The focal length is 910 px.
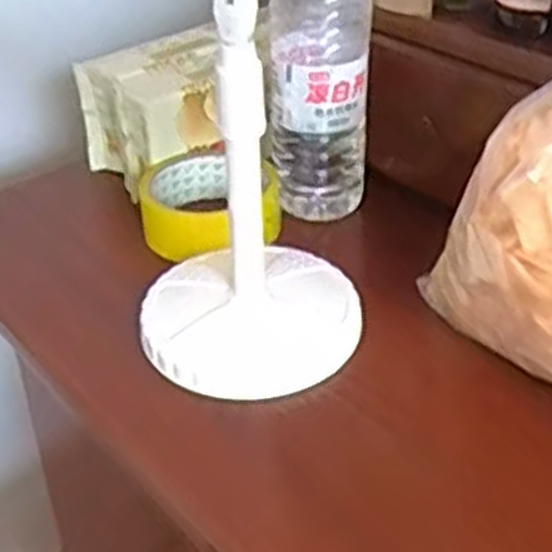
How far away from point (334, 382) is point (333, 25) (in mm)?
209

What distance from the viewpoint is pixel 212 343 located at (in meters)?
0.499

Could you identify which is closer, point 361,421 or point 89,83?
point 361,421

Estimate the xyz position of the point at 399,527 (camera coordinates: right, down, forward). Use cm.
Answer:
(5.7, 11.5, 42.5)

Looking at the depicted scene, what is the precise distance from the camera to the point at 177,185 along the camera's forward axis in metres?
0.632

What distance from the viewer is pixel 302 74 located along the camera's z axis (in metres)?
0.549

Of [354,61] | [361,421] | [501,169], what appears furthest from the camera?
[354,61]

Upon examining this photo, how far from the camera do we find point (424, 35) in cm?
57.9

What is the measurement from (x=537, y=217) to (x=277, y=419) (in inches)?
6.91

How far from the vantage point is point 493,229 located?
0.413 meters

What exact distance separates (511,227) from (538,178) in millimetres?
27

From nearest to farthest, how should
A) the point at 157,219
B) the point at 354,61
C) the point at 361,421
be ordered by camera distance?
the point at 361,421 < the point at 354,61 < the point at 157,219

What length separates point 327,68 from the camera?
1.791 ft

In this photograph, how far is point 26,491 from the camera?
3.478 ft

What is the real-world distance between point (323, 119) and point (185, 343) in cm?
17.1

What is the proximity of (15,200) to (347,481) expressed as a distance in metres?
0.348

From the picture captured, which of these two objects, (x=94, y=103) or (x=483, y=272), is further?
(x=94, y=103)

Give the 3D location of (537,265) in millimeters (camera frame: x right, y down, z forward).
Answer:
(115, -5, 403)

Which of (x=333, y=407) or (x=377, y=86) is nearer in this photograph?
(x=333, y=407)

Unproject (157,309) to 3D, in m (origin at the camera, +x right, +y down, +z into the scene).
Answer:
(-0.068, 0.019, 0.520)

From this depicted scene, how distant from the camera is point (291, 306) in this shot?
1.685 ft

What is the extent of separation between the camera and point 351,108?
0.570 m

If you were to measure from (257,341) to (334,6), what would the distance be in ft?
0.661
